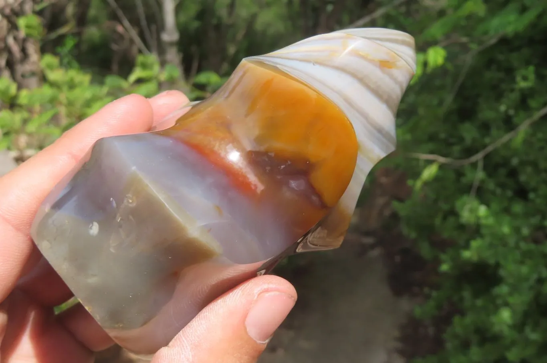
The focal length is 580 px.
**Question:** Depth reading at the polished agate flame sculpture? Roughly is fine. Say it as you would aloud.
**Answer:** Fourteen centimetres

**Question:** Estimate the camera's range to point [113, 242]. Roughly is fine. Say it as you would aloud.
**Answer:** Fourteen centimetres

**Question:** Using depth, how far is point [221, 129] from point [327, 229]? Roughly is fine. Say it as you would aloud.
**Answer:** Four centimetres

**Question:** distance point [241, 87] and the polished agate flame sculpture at [226, 184]
Roughly is fine. Say it as you would aloud.
**Answer:** Three centimetres

